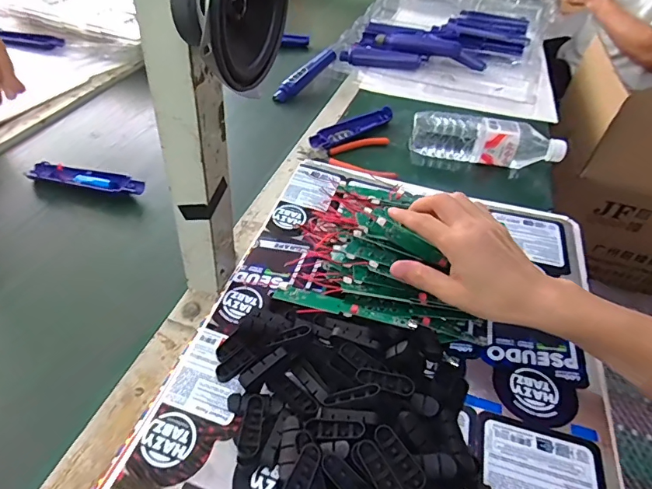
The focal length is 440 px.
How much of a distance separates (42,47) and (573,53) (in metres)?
1.46

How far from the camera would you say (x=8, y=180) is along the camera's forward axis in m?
0.65

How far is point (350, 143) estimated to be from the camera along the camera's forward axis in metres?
0.70

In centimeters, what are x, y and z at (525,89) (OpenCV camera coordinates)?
(38.9, -30.3, 87.1)

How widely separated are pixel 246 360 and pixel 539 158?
0.54 meters

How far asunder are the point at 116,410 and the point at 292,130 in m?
0.52

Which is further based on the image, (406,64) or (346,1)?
(346,1)

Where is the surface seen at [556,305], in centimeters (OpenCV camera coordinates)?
(19.0, 5.0, 37.8)

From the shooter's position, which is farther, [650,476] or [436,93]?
[436,93]

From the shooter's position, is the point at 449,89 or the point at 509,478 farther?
the point at 449,89

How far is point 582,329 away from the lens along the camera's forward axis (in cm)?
37.3

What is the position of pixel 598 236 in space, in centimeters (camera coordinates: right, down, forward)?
(60.2, -1.9, 101.2)

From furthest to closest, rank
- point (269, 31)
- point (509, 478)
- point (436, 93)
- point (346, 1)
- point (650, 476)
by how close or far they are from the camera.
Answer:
point (346, 1) → point (436, 93) → point (650, 476) → point (509, 478) → point (269, 31)

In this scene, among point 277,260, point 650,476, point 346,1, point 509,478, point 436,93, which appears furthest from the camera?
point 346,1

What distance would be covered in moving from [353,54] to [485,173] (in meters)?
0.44

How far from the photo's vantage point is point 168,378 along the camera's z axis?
395 mm

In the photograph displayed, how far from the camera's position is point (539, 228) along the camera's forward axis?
57.4cm

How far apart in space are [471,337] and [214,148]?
302 millimetres

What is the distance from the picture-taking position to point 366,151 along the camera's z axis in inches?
27.85

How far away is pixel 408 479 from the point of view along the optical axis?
0.33 m

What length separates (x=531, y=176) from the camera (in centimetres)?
68.4

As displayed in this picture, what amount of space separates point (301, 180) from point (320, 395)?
31.4cm

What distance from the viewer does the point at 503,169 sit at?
26.92 inches
